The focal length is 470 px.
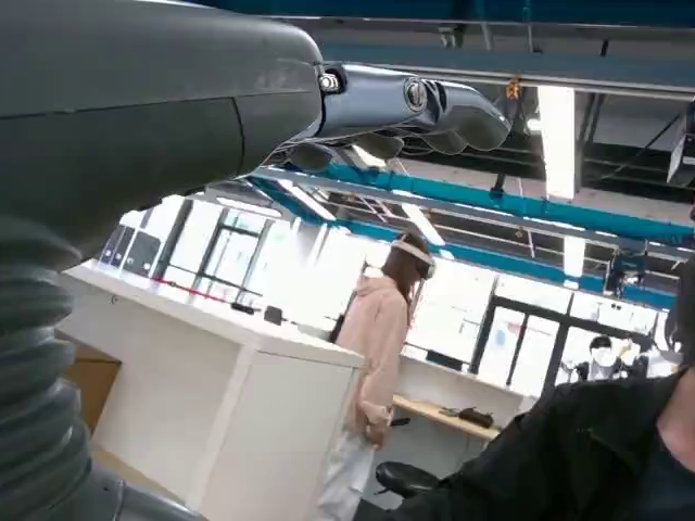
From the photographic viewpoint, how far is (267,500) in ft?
1.501

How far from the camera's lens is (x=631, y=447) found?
587 millimetres

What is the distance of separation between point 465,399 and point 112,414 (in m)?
2.262

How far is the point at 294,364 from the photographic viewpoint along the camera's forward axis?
1.459 ft

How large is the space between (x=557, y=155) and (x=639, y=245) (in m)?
1.197

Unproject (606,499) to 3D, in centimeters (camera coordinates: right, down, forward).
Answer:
(34.5, 32.1, 58.4)

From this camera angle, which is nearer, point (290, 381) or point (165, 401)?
point (290, 381)

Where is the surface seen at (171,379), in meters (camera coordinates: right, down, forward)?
(-0.242, 0.165, 0.665)

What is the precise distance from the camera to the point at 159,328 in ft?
2.285

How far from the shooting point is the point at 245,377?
39.1 centimetres

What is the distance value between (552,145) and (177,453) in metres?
2.693

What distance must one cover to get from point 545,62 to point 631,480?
2174mm

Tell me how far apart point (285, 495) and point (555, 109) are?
248.5cm

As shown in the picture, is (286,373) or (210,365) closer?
(286,373)

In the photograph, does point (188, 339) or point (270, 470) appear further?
point (188, 339)

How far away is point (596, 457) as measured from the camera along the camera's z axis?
60.3 cm

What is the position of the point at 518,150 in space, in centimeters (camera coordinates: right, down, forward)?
(123.2, -79.5, 325.1)

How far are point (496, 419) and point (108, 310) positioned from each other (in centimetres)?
227.8

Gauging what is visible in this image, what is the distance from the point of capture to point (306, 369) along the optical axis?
46.5 centimetres

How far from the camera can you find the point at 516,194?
13.625 feet

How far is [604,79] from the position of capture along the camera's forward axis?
2.070 m
